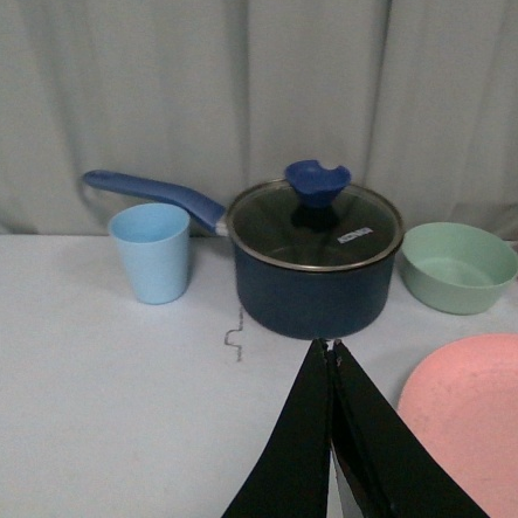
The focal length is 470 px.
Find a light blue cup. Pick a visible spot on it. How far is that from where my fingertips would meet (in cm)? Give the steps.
Where the fingertips would meet: pixel (316, 342), depth ~ 10.2 cm
Light blue cup: pixel (150, 232), depth ~ 48.6 cm
Forward = object depth - fingertip depth = 48.6 - 10.2 = 38.4 cm
Right of the fingertips ~ -14.0 cm
Down from the fingertips ~ -3.4 cm
Total distance = sqrt(forward**2 + right**2 + down**2) = sqrt(38.4**2 + (-14.0)**2 + (-3.4)**2) = 41.0 cm
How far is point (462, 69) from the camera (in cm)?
43.8
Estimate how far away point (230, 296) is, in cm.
49.3
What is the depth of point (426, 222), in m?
0.557
